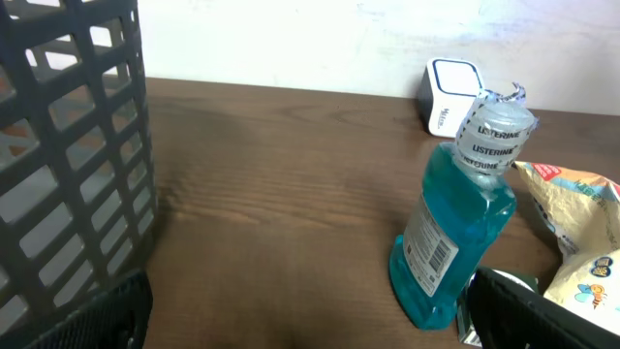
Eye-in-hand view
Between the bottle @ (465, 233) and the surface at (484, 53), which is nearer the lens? The bottle @ (465, 233).
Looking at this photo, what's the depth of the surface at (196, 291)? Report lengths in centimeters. About 26 centimeters.
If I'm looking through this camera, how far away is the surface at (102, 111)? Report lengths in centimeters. About 17 centimeters.
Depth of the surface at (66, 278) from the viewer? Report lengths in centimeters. About 17 centimeters.
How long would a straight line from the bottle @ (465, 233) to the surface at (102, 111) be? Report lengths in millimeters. About 217 millimeters.
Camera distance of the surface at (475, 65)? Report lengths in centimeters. About 51 centimeters.
